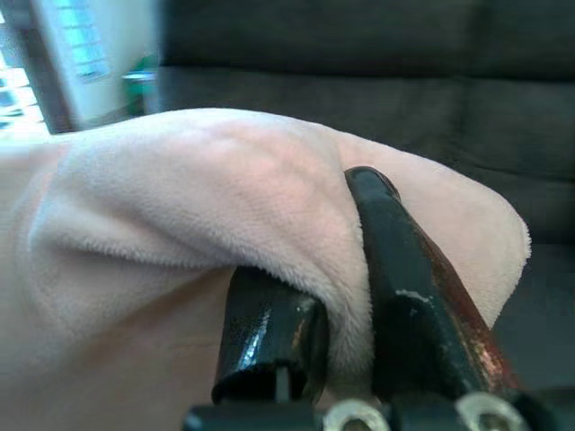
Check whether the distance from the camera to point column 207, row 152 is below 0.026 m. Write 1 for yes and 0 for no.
0
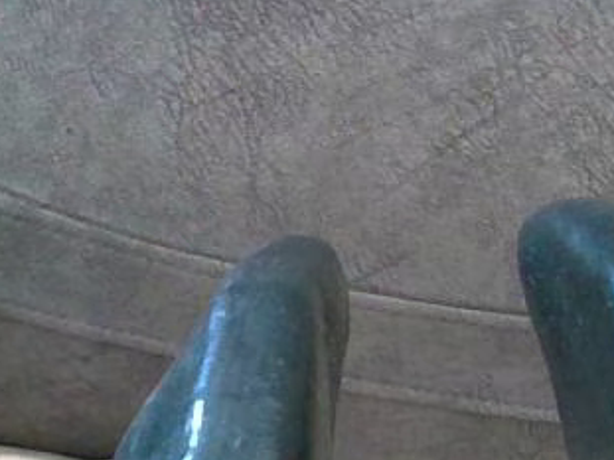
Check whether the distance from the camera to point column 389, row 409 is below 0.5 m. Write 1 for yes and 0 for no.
1
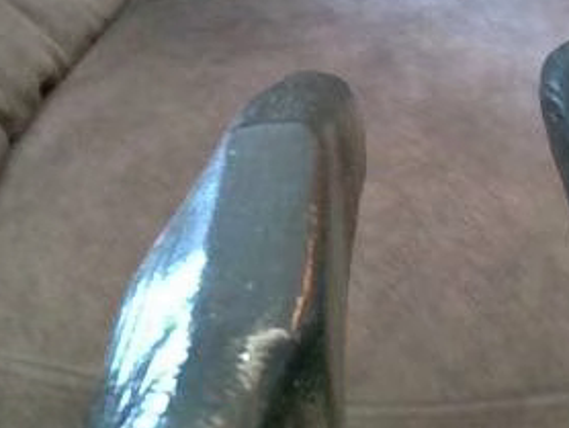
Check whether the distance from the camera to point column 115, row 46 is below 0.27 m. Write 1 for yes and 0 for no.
0
